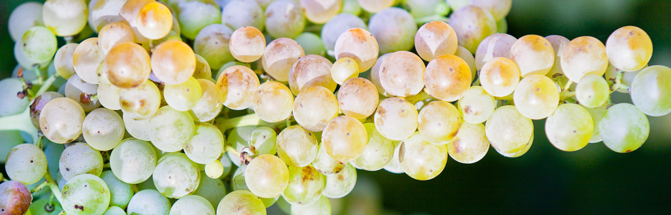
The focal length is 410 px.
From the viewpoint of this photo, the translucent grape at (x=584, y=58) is 4.8 inches away.
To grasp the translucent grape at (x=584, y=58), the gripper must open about 0.6 inches.
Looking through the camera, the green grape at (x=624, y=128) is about 4.7 inches away.
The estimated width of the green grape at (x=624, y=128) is 0.6 inches.
